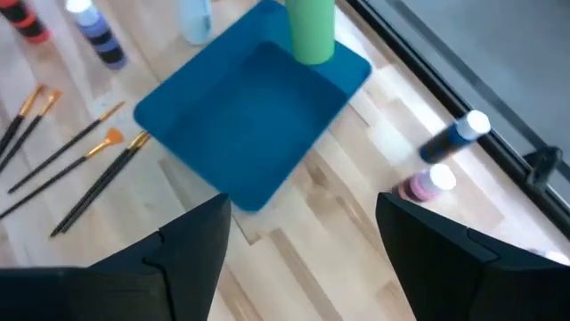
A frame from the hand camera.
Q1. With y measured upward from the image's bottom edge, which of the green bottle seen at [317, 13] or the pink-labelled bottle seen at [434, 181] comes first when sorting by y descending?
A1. the green bottle

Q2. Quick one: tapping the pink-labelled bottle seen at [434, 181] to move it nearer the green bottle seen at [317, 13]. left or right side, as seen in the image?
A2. right

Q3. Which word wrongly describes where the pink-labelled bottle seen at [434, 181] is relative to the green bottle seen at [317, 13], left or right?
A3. left

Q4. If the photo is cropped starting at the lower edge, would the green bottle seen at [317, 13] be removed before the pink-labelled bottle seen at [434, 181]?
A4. no

